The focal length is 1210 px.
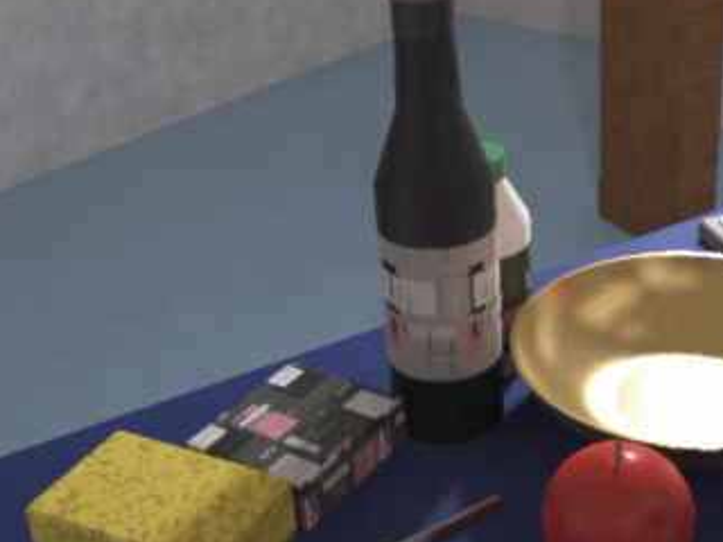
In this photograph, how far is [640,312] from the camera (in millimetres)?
693

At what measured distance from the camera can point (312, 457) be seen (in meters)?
0.59

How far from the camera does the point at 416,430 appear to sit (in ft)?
2.07

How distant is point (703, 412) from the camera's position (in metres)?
0.62

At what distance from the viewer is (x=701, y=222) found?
0.80 m

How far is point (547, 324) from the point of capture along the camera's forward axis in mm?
669

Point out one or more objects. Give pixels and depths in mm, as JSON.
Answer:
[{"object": "bottle", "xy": [437, 233], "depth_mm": 571}, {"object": "sponge", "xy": [166, 527], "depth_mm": 537}]
